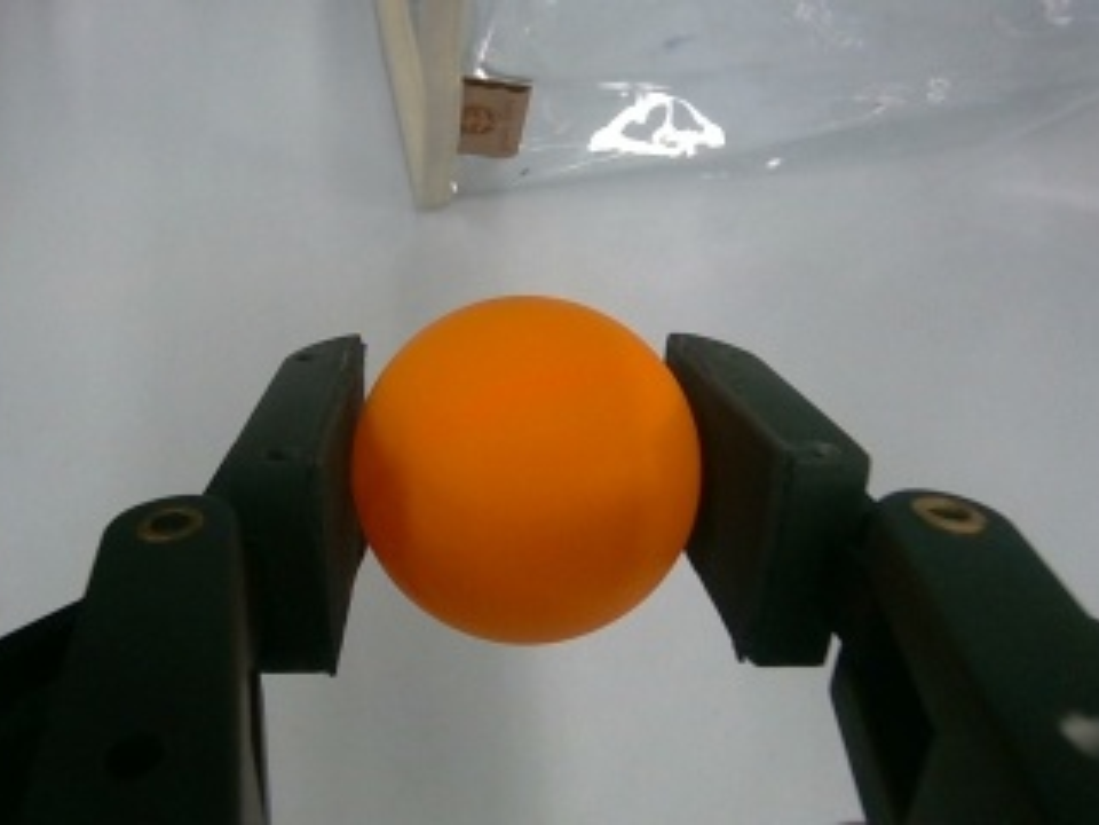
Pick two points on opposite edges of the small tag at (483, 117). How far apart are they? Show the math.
True span ≈ 1.6 cm
Endpoints: (461, 115), (523, 121)
Span in pixels = √((523 - 461)² + (121 - 115)²) = 62 px
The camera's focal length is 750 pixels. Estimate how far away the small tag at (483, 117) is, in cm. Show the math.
Distance from the camera = focal length × true span / span in pixels = 750 × 1.6 / 62 = 19.4 cm
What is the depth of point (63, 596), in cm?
24.3
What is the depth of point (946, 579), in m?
0.06
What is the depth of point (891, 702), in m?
0.07
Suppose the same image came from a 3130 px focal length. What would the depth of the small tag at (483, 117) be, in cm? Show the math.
Distance from the camera = focal length × true span / span in pixels = 3130 × 1.6 / 62 = 80.8 cm
